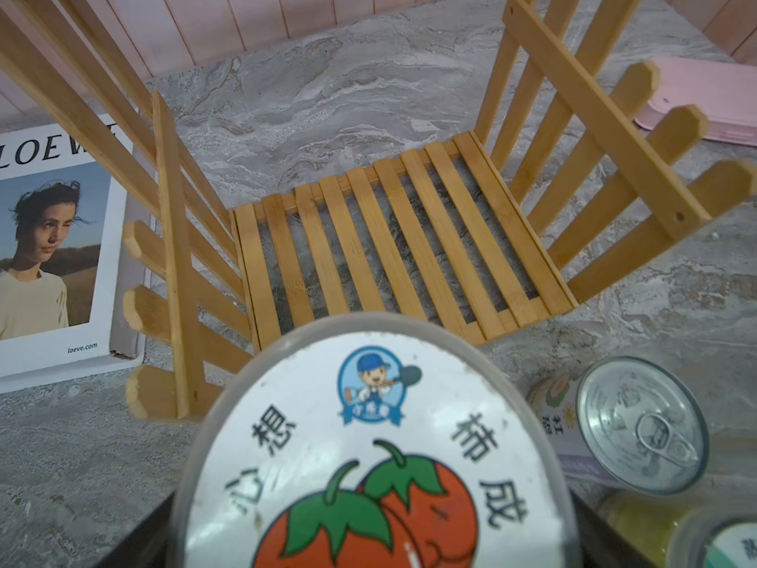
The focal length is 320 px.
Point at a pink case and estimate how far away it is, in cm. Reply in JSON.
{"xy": [751, 112], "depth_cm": 34.6}
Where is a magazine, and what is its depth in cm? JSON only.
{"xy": [24, 323], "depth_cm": 27.7}
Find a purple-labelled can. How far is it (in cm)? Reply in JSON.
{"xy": [623, 422], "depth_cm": 19.8}
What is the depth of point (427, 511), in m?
0.063
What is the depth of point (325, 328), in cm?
7.7
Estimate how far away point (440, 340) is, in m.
0.074
